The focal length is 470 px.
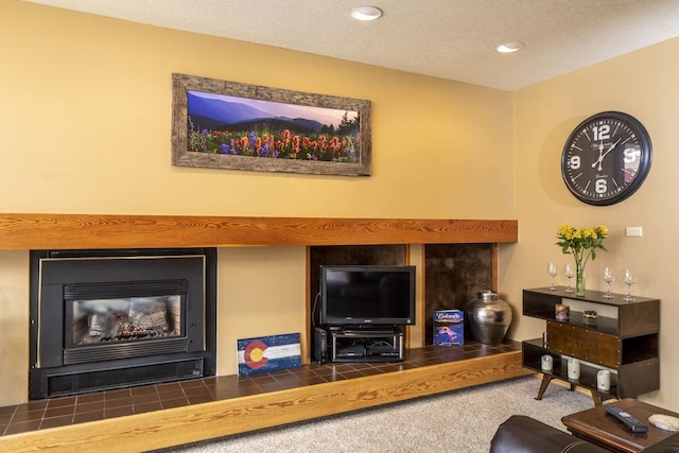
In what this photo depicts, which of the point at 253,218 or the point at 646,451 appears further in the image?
the point at 253,218

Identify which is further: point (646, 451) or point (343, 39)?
point (343, 39)

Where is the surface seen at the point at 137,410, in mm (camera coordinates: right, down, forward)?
(-1193, 1084, 2799)

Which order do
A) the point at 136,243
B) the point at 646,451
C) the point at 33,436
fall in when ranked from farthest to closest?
the point at 136,243 → the point at 33,436 → the point at 646,451

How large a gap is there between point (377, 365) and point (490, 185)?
2055mm

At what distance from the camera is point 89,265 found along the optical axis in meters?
3.10

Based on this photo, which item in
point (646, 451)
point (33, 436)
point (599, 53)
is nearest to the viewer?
point (646, 451)

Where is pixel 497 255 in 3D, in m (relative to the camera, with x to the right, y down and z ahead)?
(1.56, 0.28, 4.71)

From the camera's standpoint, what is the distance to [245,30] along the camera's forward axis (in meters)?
3.27

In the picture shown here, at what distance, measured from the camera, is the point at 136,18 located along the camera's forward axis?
3.09 metres

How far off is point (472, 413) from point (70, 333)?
9.14 feet

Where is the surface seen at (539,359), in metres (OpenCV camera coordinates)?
(1.65, 1.09, 3.91)

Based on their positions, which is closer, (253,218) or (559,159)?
(253,218)

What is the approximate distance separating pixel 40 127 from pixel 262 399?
218 centimetres

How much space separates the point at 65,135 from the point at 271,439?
7.55 feet

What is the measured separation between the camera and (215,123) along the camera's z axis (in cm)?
338

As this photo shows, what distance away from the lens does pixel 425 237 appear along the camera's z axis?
4.08 meters

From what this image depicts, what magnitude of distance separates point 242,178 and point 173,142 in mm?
535

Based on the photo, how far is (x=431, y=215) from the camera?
13.9 ft

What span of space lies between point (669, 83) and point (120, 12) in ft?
12.3

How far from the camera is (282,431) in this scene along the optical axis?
3.09 metres

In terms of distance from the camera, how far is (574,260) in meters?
4.02

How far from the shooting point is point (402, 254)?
4223 millimetres
